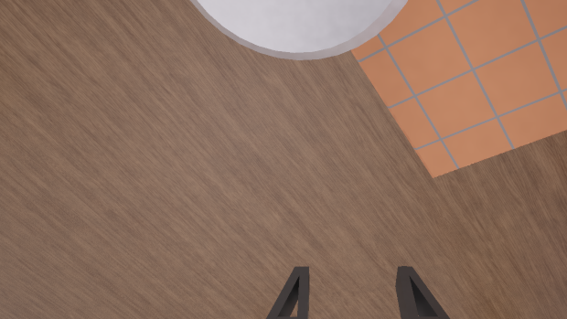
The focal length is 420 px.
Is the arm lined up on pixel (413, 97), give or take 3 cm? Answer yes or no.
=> no
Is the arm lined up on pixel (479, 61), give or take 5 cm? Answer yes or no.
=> no
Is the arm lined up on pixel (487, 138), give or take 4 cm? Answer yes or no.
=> no
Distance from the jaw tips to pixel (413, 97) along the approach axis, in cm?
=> 13.5
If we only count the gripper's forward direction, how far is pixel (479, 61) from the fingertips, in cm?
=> 12.8
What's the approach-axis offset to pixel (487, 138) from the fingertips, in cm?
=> 12.9
